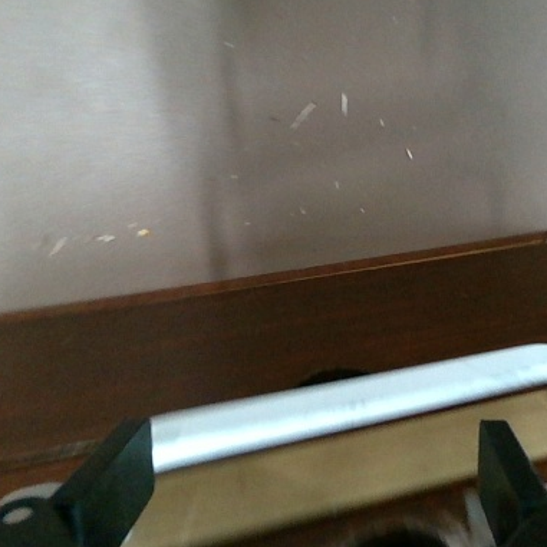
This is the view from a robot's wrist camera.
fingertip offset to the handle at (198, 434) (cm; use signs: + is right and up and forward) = -3, 0, 0
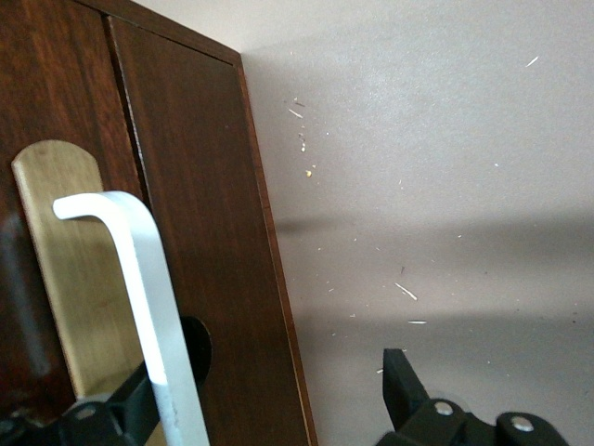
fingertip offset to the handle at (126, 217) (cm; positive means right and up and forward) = -5, 7, -4
